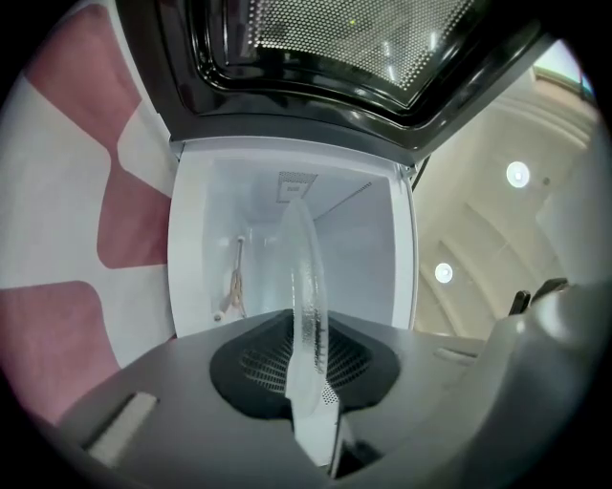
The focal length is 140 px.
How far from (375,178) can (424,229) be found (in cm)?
467.0

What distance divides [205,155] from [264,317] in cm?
13.8

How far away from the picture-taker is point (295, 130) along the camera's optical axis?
9.2 centimetres

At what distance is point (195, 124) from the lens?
7.2 centimetres

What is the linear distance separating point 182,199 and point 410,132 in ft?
0.630

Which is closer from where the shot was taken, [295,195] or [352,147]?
[352,147]

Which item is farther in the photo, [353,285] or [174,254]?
[353,285]

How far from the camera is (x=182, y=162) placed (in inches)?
3.53

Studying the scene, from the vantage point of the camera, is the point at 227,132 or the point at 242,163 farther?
the point at 242,163

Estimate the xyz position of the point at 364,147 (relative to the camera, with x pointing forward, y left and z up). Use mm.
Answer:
(108, -54, 83)

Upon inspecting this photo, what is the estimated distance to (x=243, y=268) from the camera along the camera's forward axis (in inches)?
10.69

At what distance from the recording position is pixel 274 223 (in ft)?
1.215

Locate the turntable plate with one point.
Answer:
(303, 278)

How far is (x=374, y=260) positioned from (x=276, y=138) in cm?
16.6

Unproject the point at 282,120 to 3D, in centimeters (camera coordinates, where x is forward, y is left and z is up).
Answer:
(8.3, 1.5, 8.5)

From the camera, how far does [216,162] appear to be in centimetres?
9.9

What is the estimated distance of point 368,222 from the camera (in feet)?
0.573

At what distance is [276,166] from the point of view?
11.9cm
